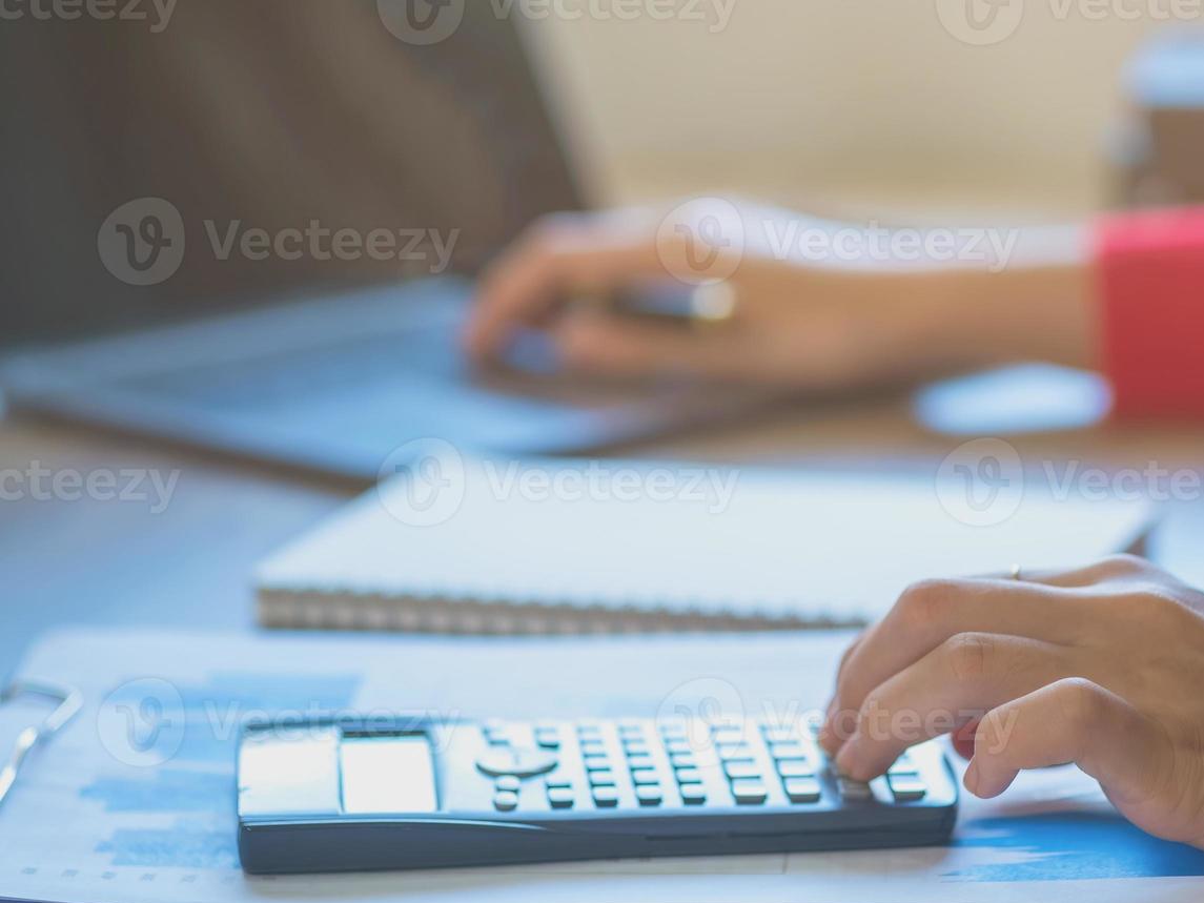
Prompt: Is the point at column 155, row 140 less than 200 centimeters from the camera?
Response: yes

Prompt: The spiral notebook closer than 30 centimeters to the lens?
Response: no

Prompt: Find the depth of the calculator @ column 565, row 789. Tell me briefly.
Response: About 52.8 centimeters from the camera.

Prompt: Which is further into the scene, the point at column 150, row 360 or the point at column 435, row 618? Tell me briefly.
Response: Probably the point at column 150, row 360.

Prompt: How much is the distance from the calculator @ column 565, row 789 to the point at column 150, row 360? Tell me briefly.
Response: approx 36.5 centimeters

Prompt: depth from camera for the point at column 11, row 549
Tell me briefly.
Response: Approximately 68.9 centimeters.

